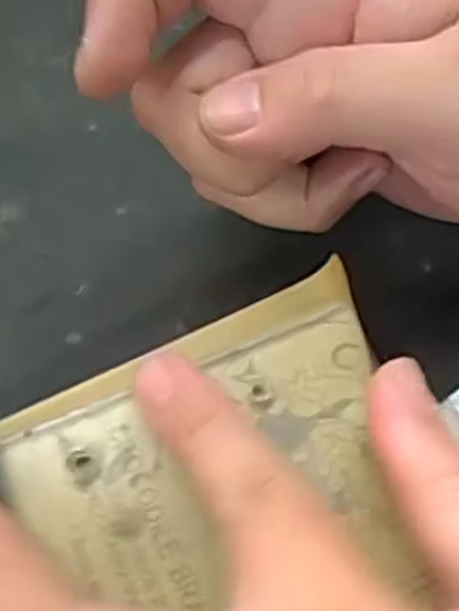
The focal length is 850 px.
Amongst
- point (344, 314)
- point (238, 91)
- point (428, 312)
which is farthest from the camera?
point (428, 312)

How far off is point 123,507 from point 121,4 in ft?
0.405

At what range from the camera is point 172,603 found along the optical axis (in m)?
0.210

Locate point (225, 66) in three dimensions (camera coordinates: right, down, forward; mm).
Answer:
(-1, -61, 216)

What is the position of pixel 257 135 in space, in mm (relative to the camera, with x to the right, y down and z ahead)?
(7, -41, 205)

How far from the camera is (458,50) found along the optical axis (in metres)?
0.195

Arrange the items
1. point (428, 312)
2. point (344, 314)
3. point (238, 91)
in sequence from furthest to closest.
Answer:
point (428, 312) > point (344, 314) > point (238, 91)

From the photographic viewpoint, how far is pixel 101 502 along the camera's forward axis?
0.220 meters

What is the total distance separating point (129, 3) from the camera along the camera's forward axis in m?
0.193

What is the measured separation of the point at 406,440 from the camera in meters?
0.198

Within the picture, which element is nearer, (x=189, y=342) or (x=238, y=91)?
(x=238, y=91)

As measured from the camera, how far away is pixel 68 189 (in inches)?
11.26

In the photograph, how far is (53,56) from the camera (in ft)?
0.990

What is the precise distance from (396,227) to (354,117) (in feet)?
0.302

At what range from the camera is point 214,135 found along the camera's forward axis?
20.9cm

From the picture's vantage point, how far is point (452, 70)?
193 millimetres

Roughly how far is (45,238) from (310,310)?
0.096 meters

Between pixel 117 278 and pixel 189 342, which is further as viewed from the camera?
pixel 117 278

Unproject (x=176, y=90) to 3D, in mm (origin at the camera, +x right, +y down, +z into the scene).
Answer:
(-14, -56, 218)

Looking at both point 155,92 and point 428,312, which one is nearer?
point 155,92
